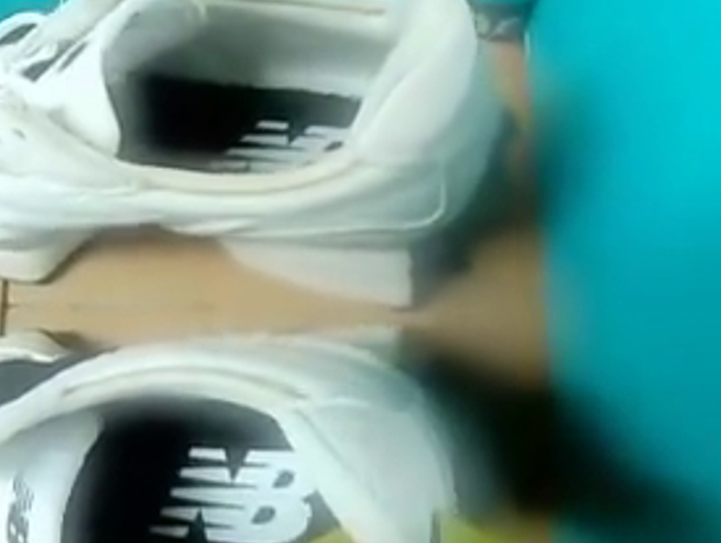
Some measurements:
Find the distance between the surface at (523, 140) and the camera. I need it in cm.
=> That's 23.2 centimetres.
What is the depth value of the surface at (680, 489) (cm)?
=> 11.2 centimetres from the camera.
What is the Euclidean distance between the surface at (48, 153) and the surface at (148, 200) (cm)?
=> Looks like 3.2 centimetres.
